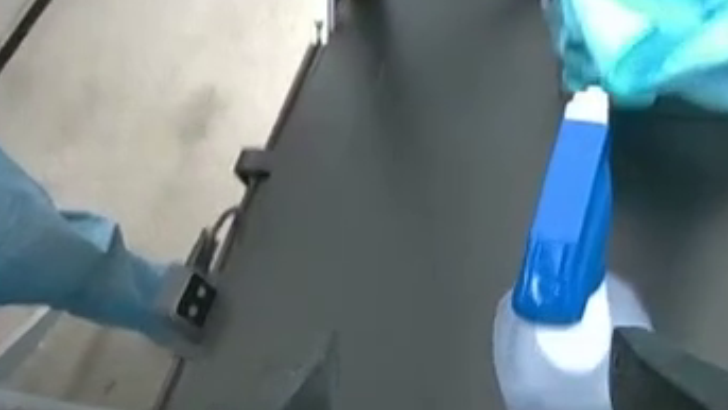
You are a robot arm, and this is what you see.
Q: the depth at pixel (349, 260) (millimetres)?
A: 591 millimetres
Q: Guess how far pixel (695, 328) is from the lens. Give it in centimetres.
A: 48.6 centimetres
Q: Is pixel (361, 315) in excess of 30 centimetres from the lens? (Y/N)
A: Y
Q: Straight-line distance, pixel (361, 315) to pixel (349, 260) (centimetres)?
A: 5.4 centimetres
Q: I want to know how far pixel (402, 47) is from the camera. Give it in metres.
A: 0.714 metres
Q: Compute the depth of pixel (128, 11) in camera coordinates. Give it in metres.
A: 2.298 metres
